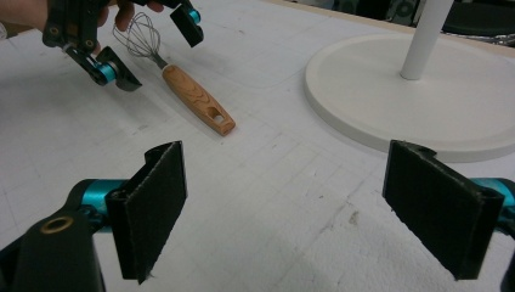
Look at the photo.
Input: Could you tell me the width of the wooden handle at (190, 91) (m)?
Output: 0.023 meters
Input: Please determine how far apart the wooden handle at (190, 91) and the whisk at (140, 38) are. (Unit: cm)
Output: 22.7 centimeters
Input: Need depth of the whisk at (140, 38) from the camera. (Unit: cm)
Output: 41.1 centimeters
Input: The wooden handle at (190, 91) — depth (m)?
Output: 0.256 meters
